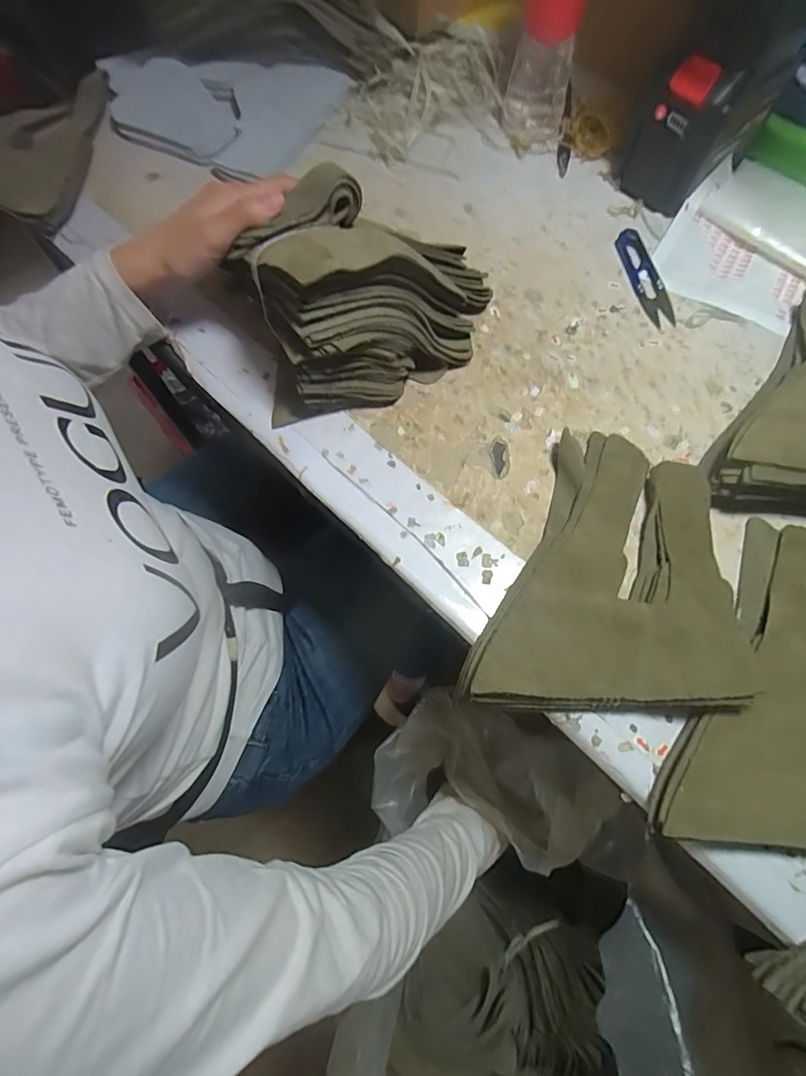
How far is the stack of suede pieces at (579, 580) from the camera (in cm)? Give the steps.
Endpoints: (460, 677), (755, 677)
Real size ≈ 18.8 cm
Size in the image = 755 − 460 = 295 px
Focal length ≈ 500 px
Depth = focal length × real size / size in the image = 500 × 18.8 / 295 = 31.9 cm
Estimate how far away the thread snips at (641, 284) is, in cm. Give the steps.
Endpoints: (624, 229), (672, 326)
Real size ≈ 9.3 cm
Size in the image = √((672 − 624)² + (326 − 229)²) = 108 px
Depth = focal length × real size / size in the image = 500 × 9.3 / 108 = 43.1 cm
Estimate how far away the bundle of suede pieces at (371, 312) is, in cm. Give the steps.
Endpoints: (316, 166), (395, 403)
Real size ≈ 18.0 cm
Size in the image = √((395 − 316)² + (403 − 166)²) = 250 px
Depth = focal length × real size / size in the image = 500 × 18.0 / 250 = 36.0 cm
